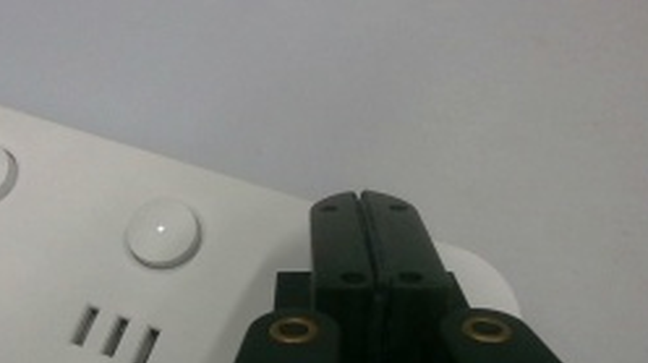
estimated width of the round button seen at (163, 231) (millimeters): 14
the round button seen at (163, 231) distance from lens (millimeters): 114
